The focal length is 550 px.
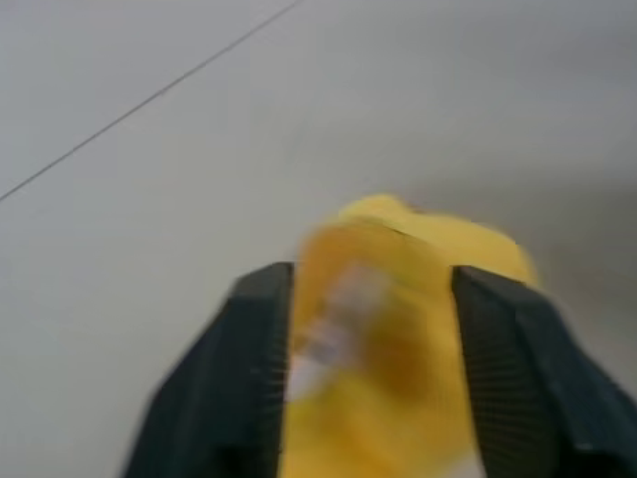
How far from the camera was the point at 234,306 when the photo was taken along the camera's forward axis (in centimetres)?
7.8

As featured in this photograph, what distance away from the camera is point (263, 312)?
0.077m

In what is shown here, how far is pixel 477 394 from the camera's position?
0.089 m

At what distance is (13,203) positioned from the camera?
0.252 metres

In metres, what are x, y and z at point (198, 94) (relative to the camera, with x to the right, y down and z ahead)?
(-0.059, -0.071, 0.270)

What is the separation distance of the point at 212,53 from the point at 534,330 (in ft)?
0.841

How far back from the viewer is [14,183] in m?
0.261

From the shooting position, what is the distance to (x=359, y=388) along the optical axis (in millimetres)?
117

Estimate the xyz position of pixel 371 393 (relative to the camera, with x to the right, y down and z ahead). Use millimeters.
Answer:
(11, 33, 116)

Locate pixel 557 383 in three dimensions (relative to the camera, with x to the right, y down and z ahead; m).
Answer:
(0.029, 0.017, 0.064)

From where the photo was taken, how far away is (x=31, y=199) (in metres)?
0.251

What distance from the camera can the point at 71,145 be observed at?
0.878ft

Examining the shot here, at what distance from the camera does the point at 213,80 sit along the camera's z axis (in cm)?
27.4
